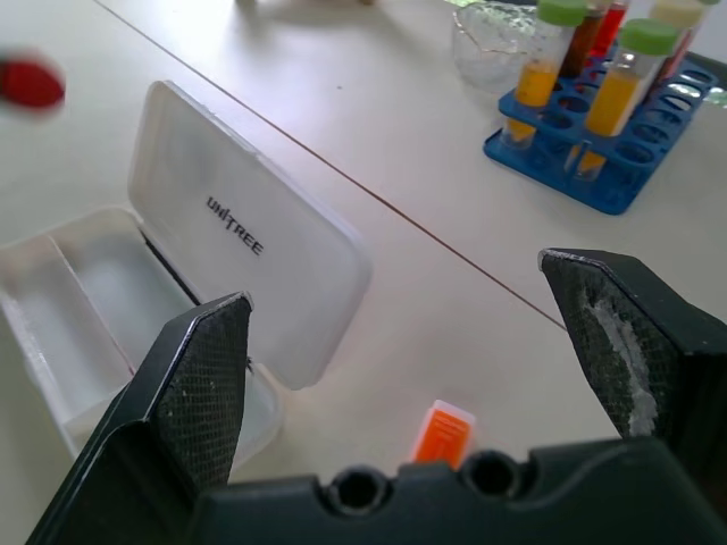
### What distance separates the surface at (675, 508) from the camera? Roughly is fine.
~4 centimetres

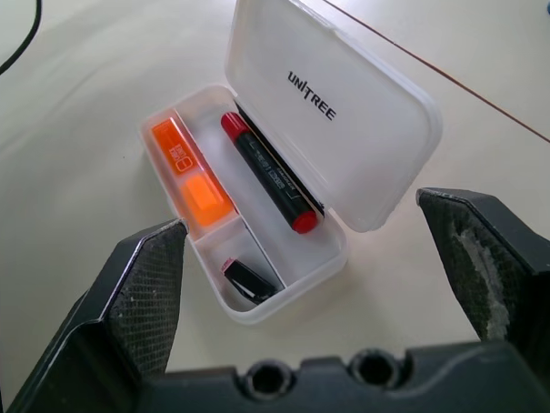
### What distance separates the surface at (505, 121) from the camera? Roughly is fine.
~27 centimetres

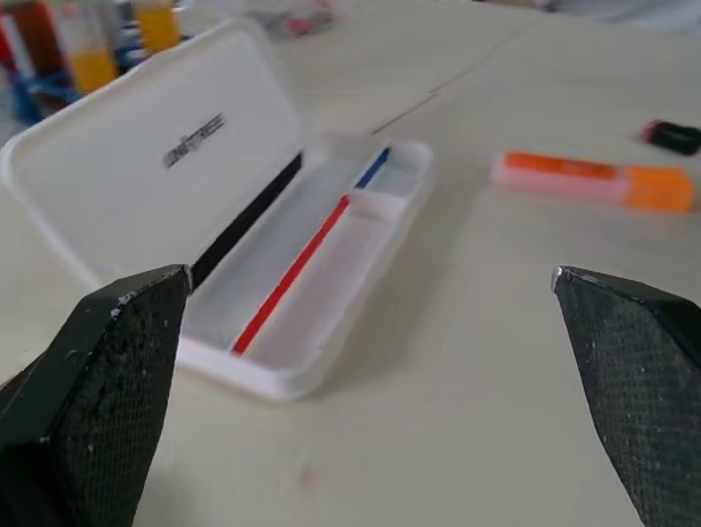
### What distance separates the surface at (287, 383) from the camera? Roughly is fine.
~22 centimetres

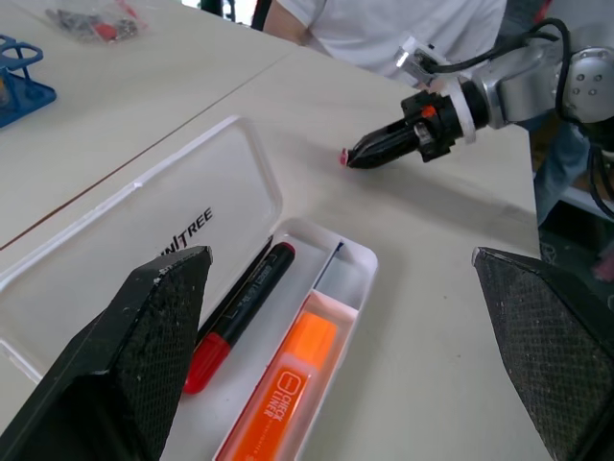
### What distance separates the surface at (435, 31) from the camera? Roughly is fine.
~84 centimetres

